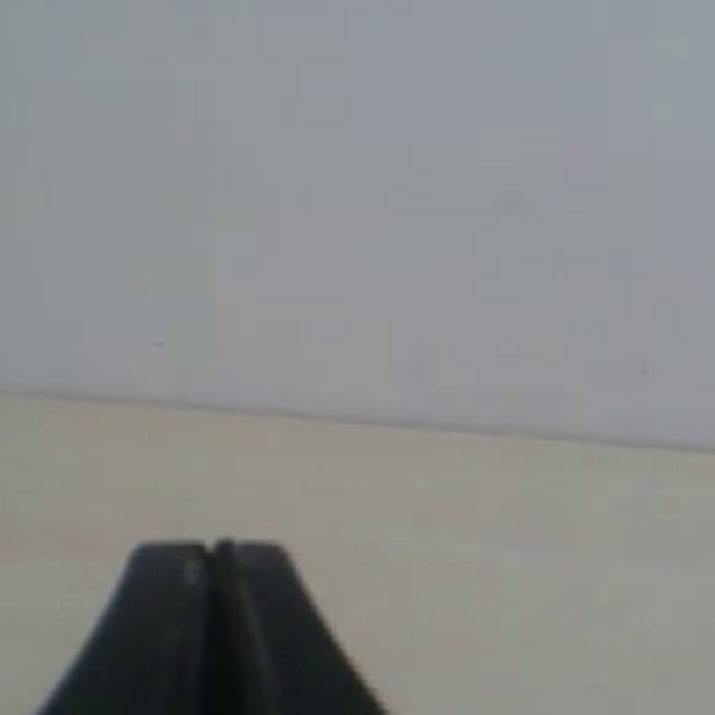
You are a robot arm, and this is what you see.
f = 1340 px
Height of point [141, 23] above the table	0.202m.
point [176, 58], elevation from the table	0.188m.
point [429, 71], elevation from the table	0.191m.
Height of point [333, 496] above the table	0.000m.
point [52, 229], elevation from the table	0.096m.
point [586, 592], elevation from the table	0.000m.
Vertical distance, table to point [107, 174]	0.127m.
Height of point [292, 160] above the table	0.142m.
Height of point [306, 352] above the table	0.040m.
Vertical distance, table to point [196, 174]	0.131m.
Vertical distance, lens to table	0.300m.
